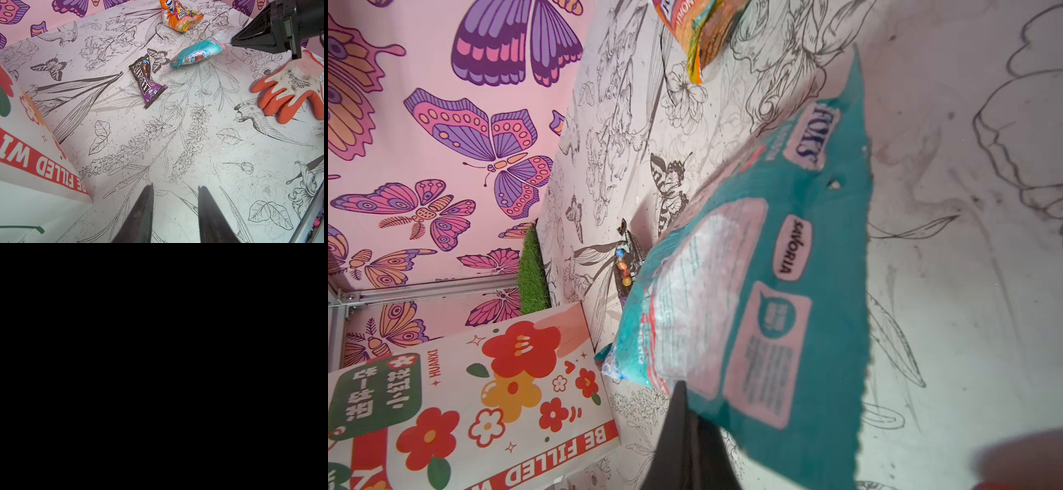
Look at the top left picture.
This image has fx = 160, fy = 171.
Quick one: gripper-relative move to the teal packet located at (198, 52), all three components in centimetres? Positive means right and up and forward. [5, 4, 27]
